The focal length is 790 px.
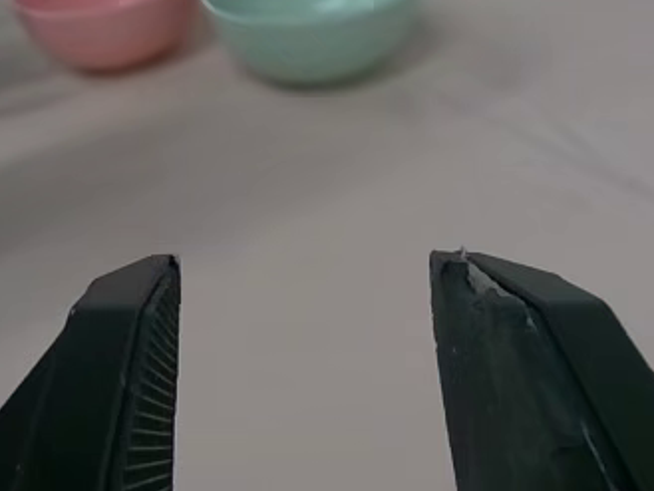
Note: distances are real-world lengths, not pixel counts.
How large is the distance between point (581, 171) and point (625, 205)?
2.9 centimetres

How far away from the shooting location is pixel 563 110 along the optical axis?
408 millimetres

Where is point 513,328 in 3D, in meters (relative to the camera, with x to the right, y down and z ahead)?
(0.017, 0.008, 0.076)

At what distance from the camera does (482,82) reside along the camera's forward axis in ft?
1.432

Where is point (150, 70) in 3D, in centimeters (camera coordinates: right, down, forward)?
(-11.2, -11.1, 48.2)

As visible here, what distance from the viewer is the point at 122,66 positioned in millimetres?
480

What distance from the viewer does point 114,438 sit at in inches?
2.44

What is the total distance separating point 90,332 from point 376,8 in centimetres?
35.3

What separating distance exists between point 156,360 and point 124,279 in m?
0.013

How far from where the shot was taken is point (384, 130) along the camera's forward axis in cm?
40.6

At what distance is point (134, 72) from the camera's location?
482 mm

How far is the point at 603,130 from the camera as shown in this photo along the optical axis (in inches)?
15.38

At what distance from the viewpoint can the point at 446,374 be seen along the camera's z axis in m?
0.098

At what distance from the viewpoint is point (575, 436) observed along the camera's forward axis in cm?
6.5

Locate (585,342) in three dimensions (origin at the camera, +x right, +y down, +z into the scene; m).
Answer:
(0.022, 0.008, 0.071)
